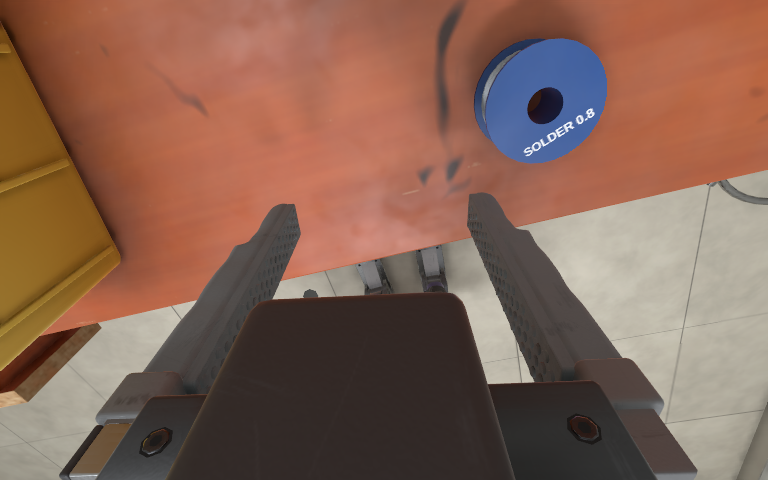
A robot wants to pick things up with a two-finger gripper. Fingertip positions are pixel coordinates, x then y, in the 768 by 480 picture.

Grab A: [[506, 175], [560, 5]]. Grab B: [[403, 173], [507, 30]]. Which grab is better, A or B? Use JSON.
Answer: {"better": "A", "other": "finger_hits_object"}

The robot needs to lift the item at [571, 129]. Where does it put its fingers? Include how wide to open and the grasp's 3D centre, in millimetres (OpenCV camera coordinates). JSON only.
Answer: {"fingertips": [[492, 166], [575, 17]], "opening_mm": 78, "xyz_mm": [77, -74, 185]}

